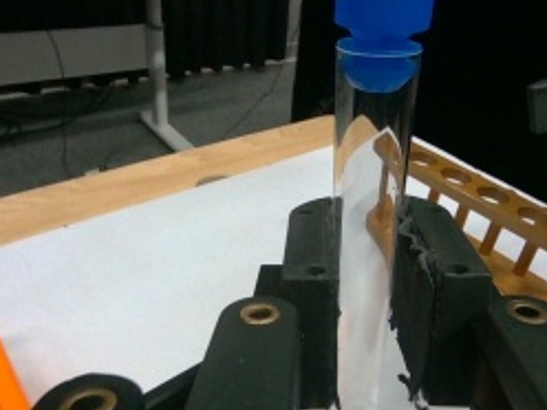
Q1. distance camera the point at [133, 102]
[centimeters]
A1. 213.3 centimeters

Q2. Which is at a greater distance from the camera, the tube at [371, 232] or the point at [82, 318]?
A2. The point at [82, 318]

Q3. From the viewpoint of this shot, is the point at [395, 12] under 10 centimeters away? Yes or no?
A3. Yes

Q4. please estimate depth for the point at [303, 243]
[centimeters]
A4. 8.6 centimeters

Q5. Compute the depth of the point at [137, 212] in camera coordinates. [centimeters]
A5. 41.0 centimeters

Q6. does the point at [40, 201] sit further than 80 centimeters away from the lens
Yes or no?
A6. No

